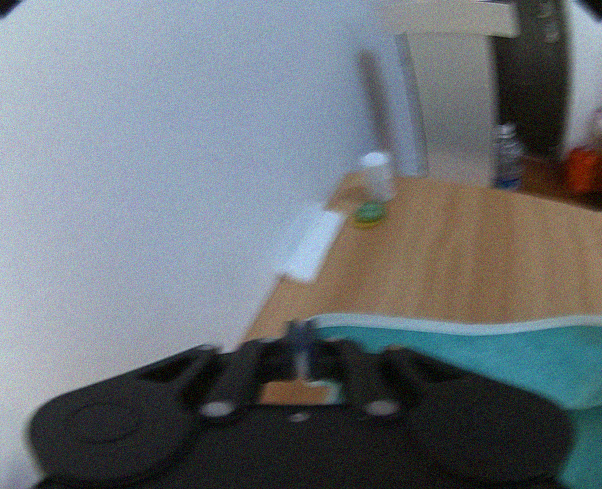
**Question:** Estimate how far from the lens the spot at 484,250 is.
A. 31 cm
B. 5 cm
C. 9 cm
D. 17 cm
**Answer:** A

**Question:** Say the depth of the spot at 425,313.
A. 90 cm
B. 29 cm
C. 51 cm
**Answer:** B

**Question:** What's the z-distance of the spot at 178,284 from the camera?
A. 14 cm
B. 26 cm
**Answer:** B

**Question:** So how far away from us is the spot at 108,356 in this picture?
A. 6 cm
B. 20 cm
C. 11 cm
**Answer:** B

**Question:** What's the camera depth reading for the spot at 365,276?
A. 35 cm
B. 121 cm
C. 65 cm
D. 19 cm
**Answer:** A

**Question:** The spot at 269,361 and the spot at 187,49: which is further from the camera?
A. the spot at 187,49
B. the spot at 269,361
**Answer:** A

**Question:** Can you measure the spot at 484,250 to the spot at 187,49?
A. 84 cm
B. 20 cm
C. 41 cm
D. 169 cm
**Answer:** C

